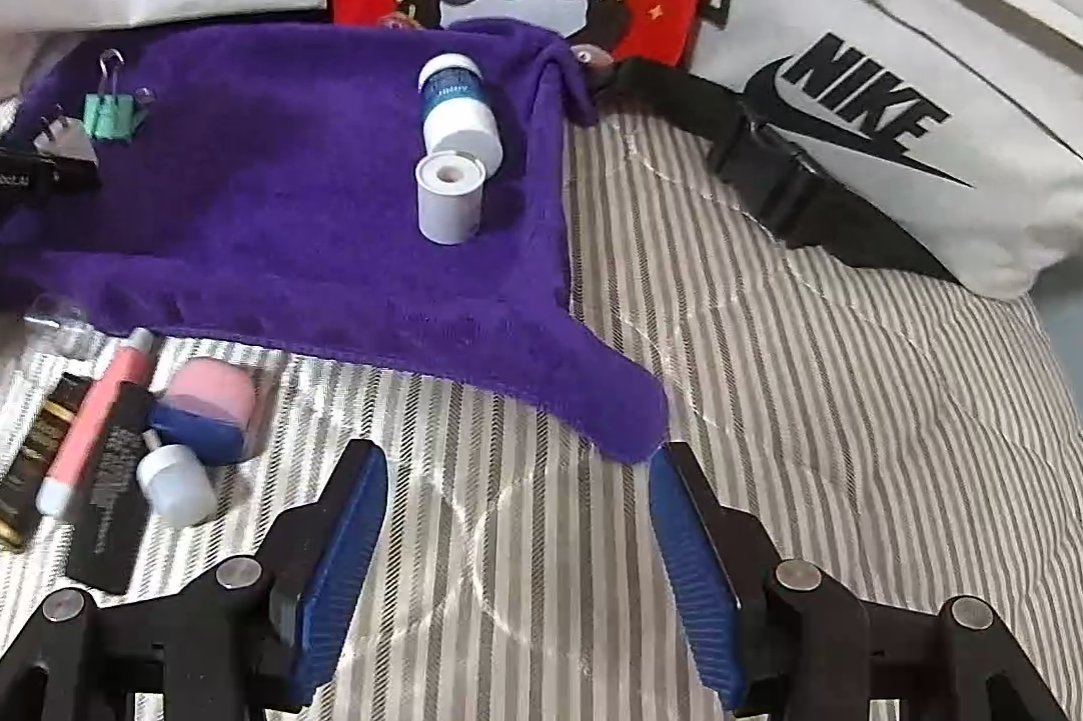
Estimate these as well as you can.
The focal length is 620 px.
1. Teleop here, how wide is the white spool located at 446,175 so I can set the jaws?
Close to 0.027 metres.
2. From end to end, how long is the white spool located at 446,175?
Around 0.041 metres, longest side.
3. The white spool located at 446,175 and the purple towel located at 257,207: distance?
Somewhere around 0.097 metres.
